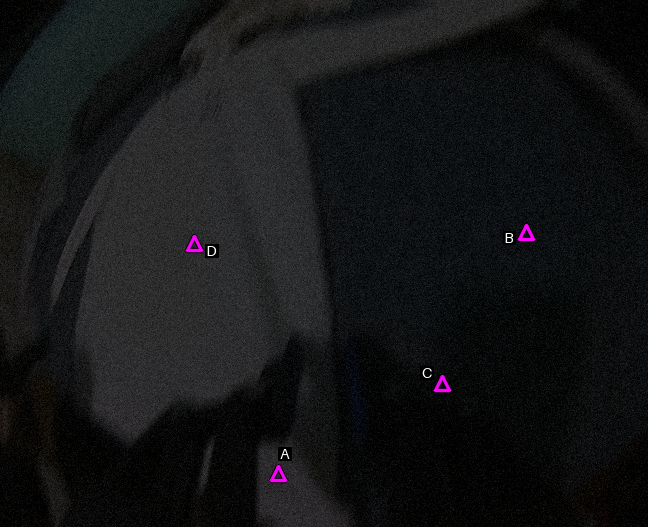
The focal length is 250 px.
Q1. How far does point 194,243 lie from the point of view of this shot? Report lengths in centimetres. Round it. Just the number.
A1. 19

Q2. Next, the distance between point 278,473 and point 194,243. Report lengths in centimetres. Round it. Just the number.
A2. 18

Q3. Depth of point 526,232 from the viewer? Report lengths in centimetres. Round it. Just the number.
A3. 10

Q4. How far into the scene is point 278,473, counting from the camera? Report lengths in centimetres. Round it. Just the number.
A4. 11

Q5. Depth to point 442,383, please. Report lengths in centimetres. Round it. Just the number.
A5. 9

